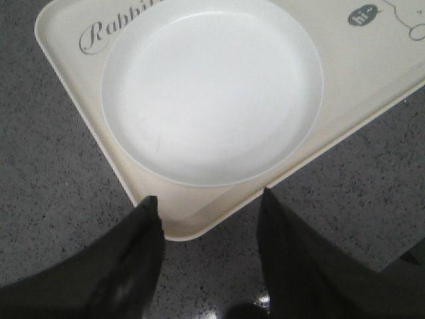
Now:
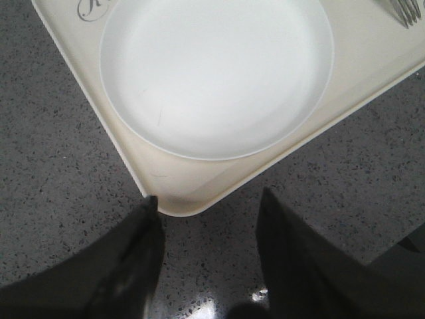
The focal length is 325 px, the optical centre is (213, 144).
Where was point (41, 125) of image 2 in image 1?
[44, 153]
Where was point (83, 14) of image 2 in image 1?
[84, 48]
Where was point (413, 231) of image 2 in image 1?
[405, 253]
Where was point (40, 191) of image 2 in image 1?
[43, 216]
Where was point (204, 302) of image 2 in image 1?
out of view
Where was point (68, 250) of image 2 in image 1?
hidden
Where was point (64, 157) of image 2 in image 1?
[66, 183]
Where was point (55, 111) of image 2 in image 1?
[57, 140]
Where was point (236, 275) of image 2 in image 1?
[234, 299]
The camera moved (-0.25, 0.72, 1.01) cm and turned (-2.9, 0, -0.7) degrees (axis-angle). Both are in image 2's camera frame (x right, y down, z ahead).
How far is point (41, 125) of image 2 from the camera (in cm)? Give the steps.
Same point in image 1: (44, 153)
Lens distortion: small
Without the rotation = (44, 153) rotated by (2.9, 0, 0.7) degrees = (44, 134)
Parallax in y = 134 - 125 = 9 px, too small to triangulate
Depth ≈ 27.3 cm
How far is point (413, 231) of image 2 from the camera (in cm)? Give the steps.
Same point in image 1: (405, 253)
Lens distortion: small
Without the rotation = (405, 253) rotated by (2.9, 0, 0.7) degrees = (401, 237)
Parallax in x = 401 - 413 = -12 px
Pixels from centre = 401 - 213 = 188 px
Depth = (focal length · move right - pixels from centre · move ahead) / parallax = (325 · (-0.25) - 188 · 1.01) / (-12) = (-81.25 - 189.88) / (-12) = -271.13 / (-12) = 22.6 cm
